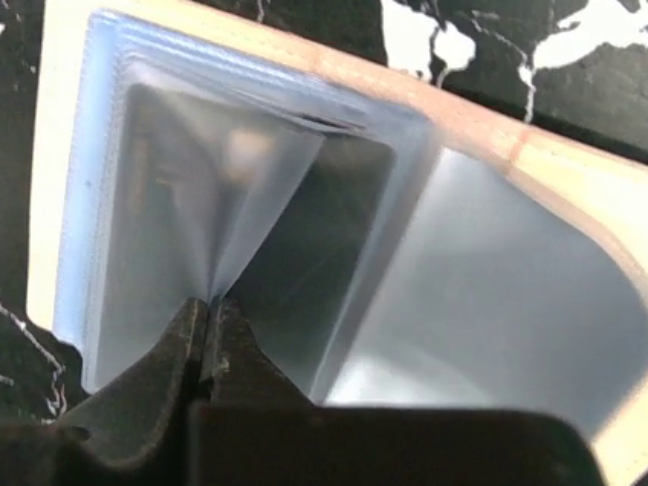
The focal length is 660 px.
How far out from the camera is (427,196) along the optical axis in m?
0.141

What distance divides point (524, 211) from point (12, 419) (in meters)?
0.180

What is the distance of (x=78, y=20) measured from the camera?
0.459 feet

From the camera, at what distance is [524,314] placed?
5.87 inches

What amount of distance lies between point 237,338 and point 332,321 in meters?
0.051

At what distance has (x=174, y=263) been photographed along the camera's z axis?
160 mm

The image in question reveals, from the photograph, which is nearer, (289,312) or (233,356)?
(233,356)

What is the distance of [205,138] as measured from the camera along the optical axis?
0.145 m

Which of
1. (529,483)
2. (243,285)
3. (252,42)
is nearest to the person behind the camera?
(529,483)

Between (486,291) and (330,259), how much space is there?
0.034m

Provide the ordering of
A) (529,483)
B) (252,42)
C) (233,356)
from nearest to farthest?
(529,483) → (233,356) → (252,42)

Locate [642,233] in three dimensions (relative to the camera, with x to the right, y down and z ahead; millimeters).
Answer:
(61, -2, 137)

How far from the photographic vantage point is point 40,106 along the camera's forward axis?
153mm

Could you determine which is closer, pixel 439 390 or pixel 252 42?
pixel 252 42

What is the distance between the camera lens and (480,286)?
14.8 cm

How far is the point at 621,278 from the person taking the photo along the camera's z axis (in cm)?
14.2

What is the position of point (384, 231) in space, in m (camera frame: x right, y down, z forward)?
(0.013, -0.003, 0.147)

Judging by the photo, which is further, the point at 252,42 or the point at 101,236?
the point at 101,236

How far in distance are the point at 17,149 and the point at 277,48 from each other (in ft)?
0.247

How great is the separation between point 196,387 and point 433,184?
0.070 meters

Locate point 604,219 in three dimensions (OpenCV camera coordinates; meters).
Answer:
(0.054, -0.005, 0.137)

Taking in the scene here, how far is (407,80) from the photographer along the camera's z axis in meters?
0.132

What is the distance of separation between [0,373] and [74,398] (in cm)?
2.7
